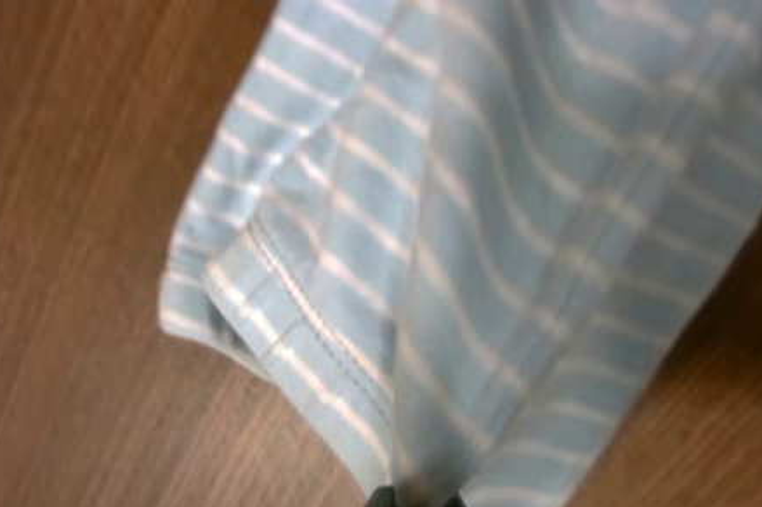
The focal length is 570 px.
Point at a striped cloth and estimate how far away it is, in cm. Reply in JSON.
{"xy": [492, 171], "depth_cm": 12.4}
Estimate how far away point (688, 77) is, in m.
0.121
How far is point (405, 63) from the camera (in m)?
0.127
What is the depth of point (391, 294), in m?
0.131
